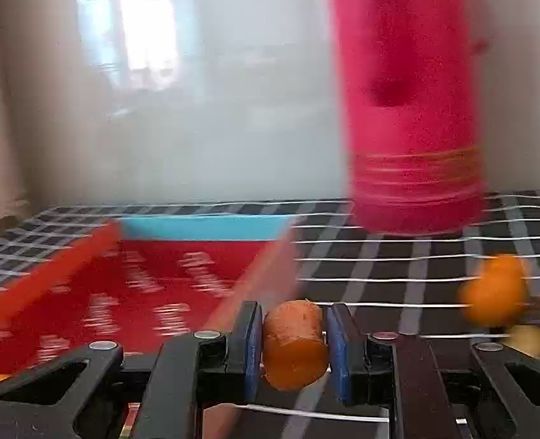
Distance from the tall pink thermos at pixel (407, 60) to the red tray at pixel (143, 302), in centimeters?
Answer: Best guess: 29.9 centimeters.
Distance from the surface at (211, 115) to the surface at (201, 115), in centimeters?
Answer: Best guess: 1.6 centimeters.
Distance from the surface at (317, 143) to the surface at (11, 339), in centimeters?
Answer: Best guess: 42.5 centimeters.
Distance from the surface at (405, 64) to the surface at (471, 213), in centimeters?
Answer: Best guess: 15.6 centimeters.
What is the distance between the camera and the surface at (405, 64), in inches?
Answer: 15.0 inches.
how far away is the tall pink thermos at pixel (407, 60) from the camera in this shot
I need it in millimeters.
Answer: 380 millimeters, roughly.
